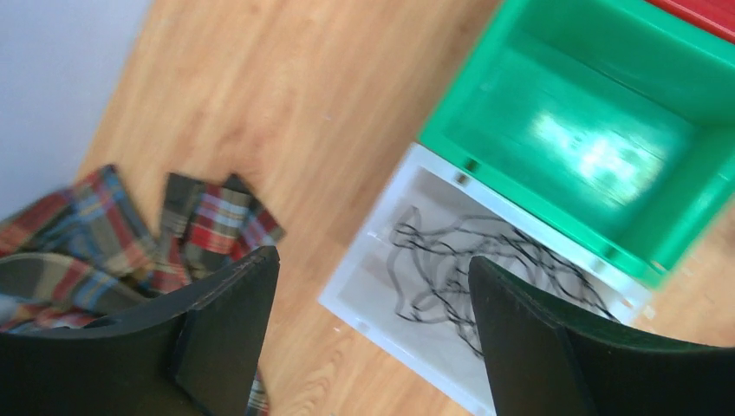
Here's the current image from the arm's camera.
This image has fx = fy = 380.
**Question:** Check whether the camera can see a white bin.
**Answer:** yes

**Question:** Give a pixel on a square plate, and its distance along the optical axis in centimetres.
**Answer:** not in view

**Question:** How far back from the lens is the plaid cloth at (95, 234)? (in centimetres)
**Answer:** 35.6

